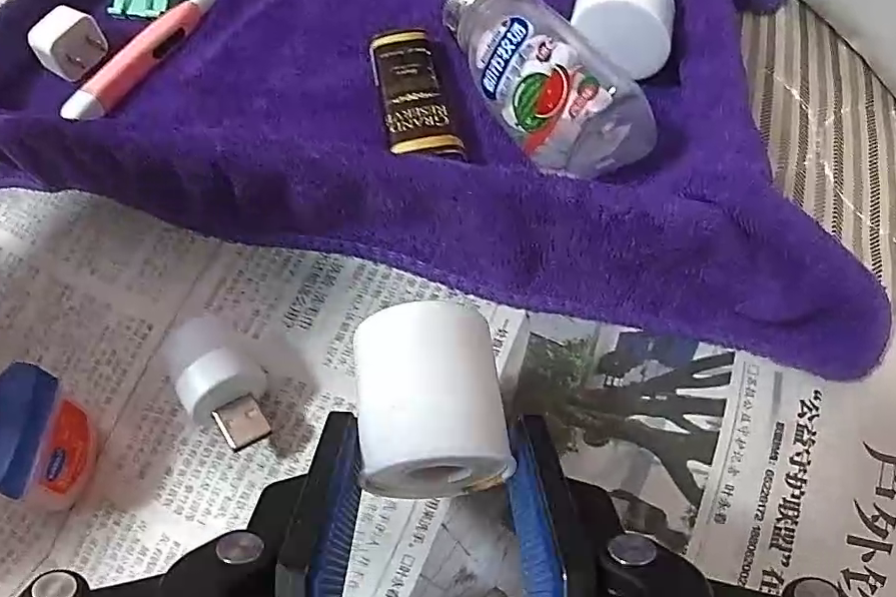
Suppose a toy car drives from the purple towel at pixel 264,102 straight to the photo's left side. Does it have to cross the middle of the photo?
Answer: no
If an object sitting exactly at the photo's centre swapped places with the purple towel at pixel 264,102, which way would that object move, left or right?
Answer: left
